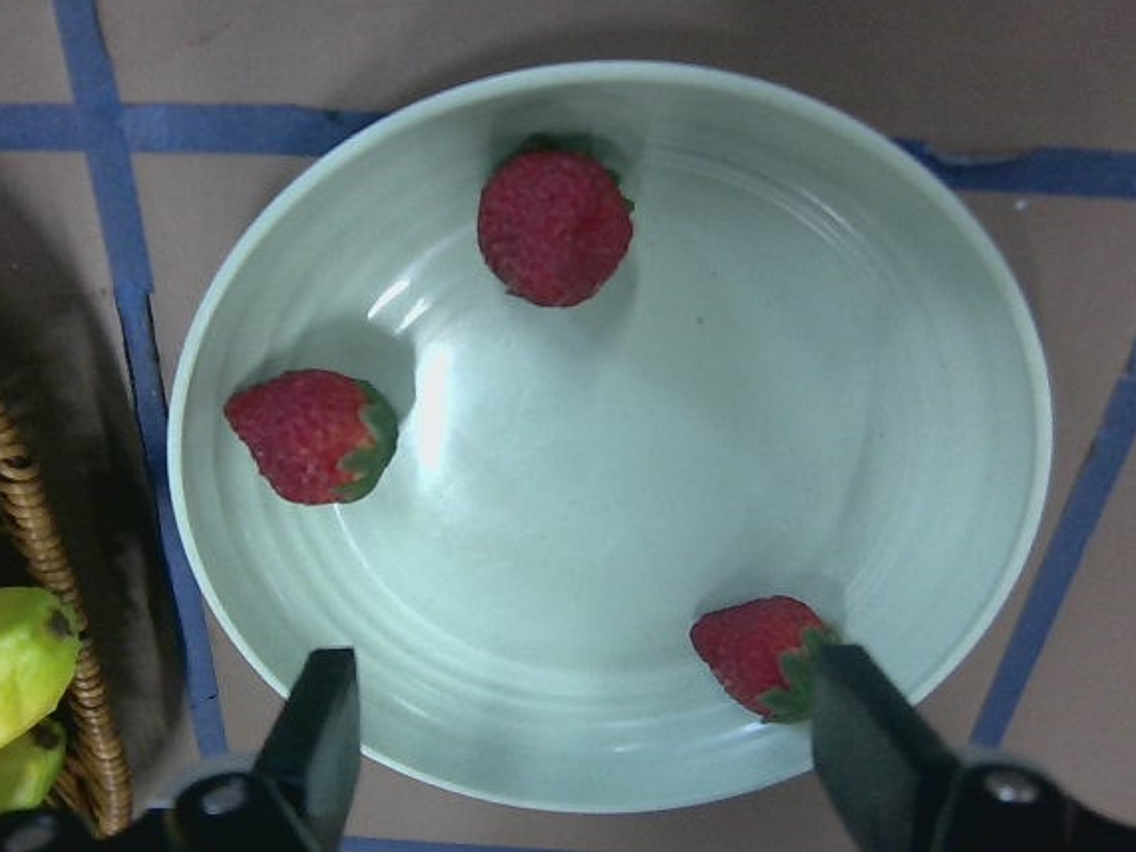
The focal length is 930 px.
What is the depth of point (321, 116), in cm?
19.3
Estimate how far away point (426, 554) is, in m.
0.24
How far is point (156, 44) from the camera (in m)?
0.19
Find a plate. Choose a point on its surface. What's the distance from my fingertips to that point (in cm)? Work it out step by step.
Where the fingertips would meet: pixel (585, 677), depth ≈ 15.9 cm
Plate: pixel (796, 403), depth ≈ 21.6 cm
Ahead = object depth - fingertip depth = 21.6 - 15.9 = 5.7 cm
Right of the fingertips ≈ 5.3 cm
Down from the fingertips ≈ -5.0 cm
Straight-line distance = √(ahead² + right² + down²) = √(5.7² + 5.3² + (-5.0)²) = 9.3 cm
